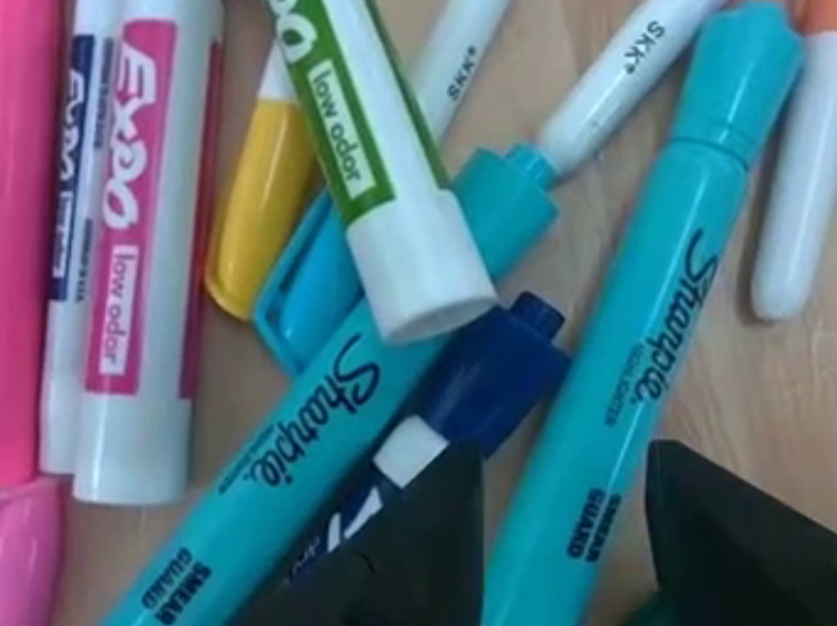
Must the jaws be moved left so they line up with the light blue marker at (646, 352)? True or false? False.
Approach-axis distance from fingertips to the light blue marker at (646, 352), please. (in centimetres) 2.6
If I want the jaws centered on the light blue marker at (646, 352) vertically in the wrist view, how far up or down do I go, in centimetres? up 0.7
